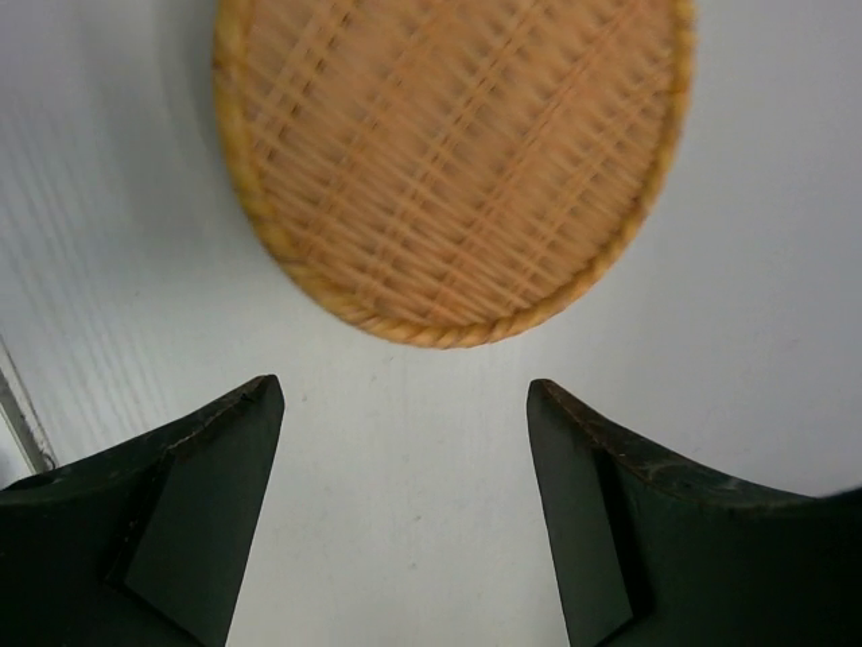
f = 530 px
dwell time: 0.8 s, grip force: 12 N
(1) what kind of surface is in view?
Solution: a plain whitish surface
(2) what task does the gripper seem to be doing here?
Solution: It seems to be lining up with a round woven item, possibly to pick it up or just after setting it down.
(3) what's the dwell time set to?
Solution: 0.8 s
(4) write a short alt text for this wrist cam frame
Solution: A round woven tray on a pale surface, seen between two dark gripper fingers.
(5) Am I to the right of the plate seen at (451, 147), meaning I should slide left?
Solution: no
(6) Quick check: fingertips to the plate seen at (451, 147), along the approach axis, how far?
Solution: 0.097 m
